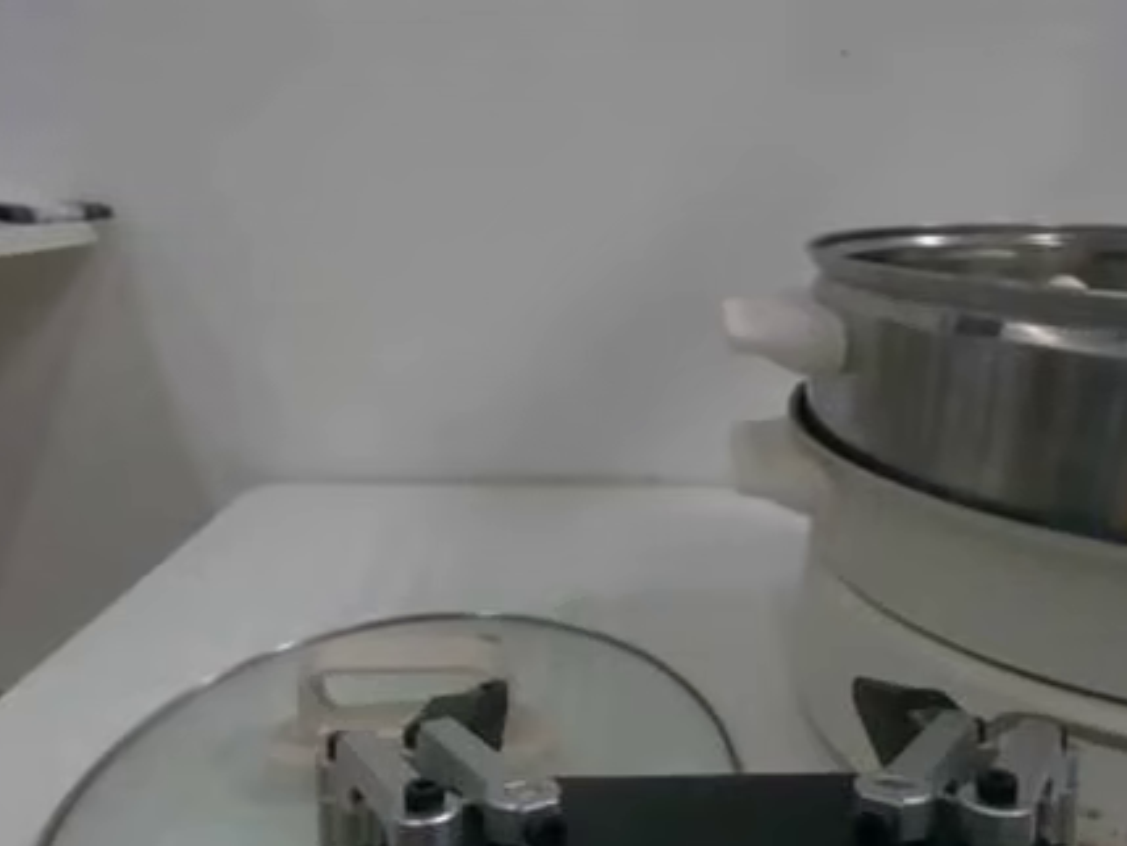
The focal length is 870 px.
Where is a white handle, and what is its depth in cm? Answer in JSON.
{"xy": [778, 327], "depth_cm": 33.9}
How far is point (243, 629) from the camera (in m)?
0.501
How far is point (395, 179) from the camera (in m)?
0.639
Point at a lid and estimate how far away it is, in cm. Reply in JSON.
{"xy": [177, 842], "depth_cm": 34.5}
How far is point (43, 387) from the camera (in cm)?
70.0
